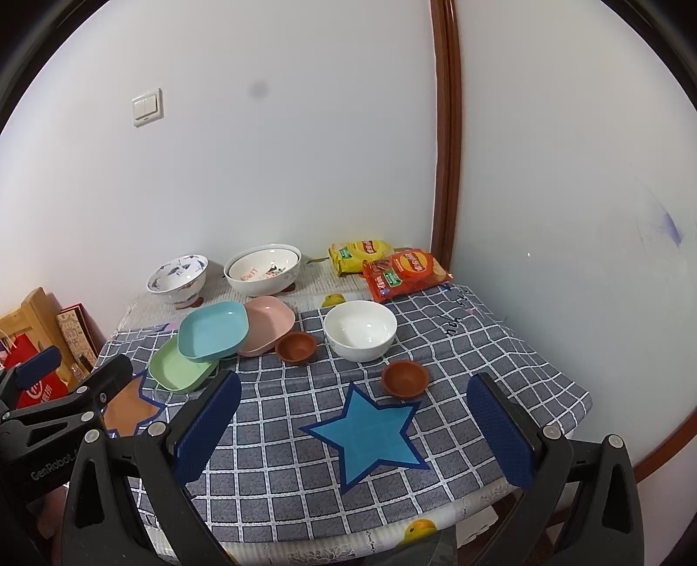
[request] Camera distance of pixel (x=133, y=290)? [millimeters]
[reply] 636 millimeters, roughly.
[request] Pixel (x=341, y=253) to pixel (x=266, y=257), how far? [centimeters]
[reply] Looks like 21 centimeters.
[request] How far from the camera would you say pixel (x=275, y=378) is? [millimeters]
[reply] Depth: 411 millimeters.
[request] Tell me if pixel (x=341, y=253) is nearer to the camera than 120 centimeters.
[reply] Yes
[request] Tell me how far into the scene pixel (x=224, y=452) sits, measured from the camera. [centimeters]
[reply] Pixel (x=224, y=452) sits about 30 centimeters away.
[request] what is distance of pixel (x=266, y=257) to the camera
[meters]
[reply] It's 0.70 meters away.
